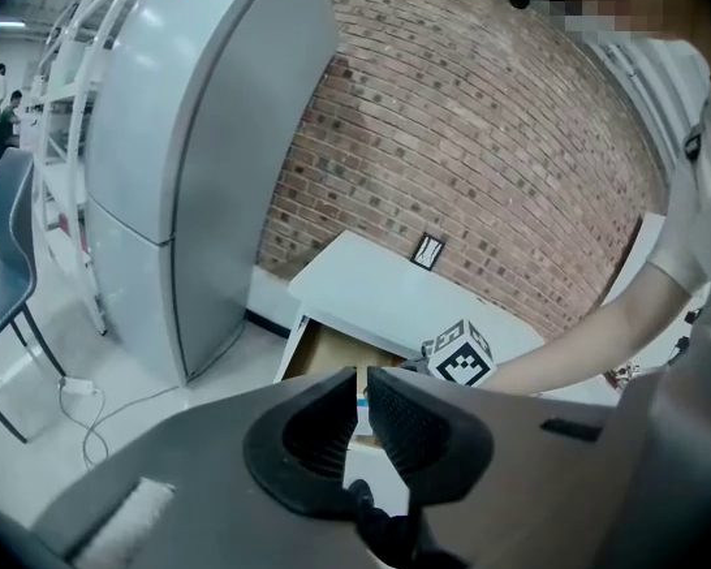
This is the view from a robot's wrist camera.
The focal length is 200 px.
Query: Please tell me the depth of the spot at <327, 214> as seen from the camera. Answer in m. Return JSON.
Result: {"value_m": 0.863}
Query: I'd like to know how much farther the spot at <264, 326> is than the spot at <302, 229> from where the camera is. Answer in m. Return JSON.
Result: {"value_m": 0.208}
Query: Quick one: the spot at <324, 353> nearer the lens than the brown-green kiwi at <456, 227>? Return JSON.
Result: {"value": null}
Query: Depth to the tall grey cabinet at <199, 163>, please. Answer in m. Return JSON.
Result: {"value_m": 0.339}
